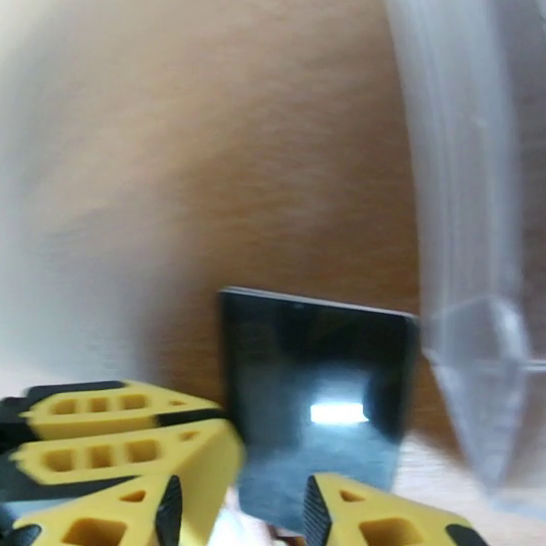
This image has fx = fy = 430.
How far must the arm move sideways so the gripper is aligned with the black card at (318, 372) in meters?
0.014 metres to the right
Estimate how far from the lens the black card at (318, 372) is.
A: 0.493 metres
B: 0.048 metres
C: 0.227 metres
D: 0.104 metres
D
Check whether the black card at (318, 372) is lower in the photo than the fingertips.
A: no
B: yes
A
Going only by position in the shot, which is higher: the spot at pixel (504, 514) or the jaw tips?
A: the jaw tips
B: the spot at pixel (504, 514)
A
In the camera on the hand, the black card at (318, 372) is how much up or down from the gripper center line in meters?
0.014 metres up
